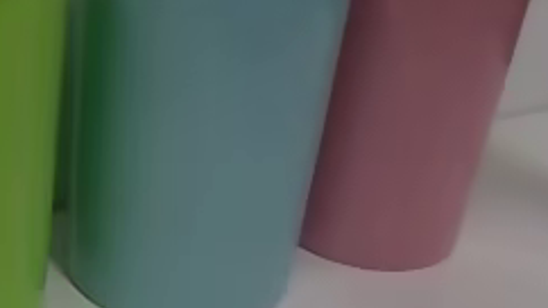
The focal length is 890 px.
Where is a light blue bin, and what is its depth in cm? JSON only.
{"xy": [200, 84], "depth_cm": 44.6}
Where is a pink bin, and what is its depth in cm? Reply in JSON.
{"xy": [431, 35], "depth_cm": 53.3}
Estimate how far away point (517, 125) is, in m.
0.916
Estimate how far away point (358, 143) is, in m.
0.570
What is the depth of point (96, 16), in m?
0.460
